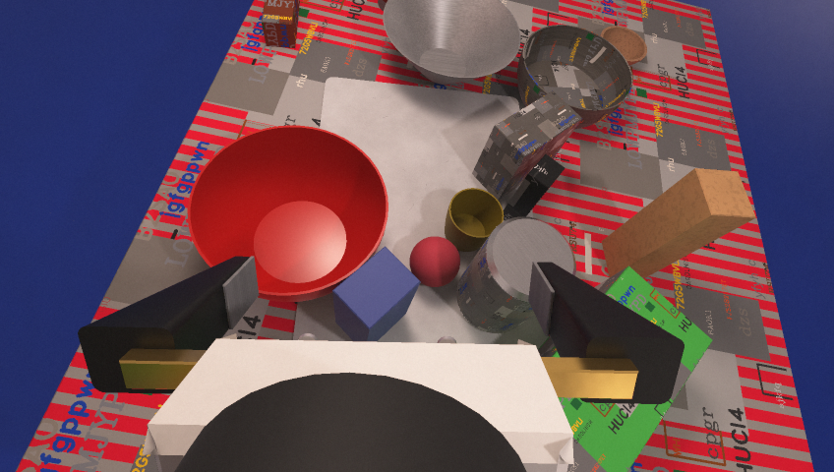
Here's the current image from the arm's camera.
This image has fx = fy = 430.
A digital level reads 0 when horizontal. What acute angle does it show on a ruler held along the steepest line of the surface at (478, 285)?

90 degrees

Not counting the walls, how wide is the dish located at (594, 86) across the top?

0.137m

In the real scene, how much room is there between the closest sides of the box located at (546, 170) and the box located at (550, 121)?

0.009m

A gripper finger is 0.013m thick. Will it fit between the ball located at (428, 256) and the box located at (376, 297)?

yes

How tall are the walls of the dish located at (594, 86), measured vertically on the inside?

0.046m

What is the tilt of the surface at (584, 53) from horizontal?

74 degrees

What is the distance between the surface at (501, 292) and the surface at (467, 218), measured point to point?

0.149m

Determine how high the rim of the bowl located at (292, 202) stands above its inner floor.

0.076m

